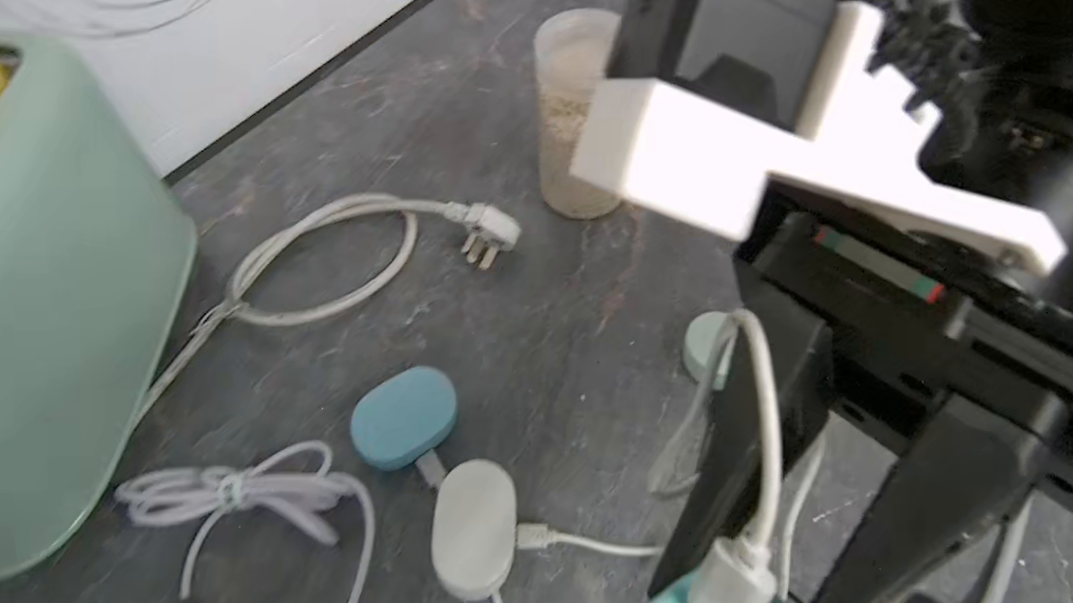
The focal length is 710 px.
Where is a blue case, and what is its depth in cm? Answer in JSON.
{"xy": [404, 419], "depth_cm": 38.8}
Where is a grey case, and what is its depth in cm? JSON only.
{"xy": [474, 529], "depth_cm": 34.9}
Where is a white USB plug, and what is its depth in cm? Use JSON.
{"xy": [729, 587], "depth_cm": 15.0}
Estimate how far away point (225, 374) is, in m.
0.434
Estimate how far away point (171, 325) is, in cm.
43.2
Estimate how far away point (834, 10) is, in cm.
12.4
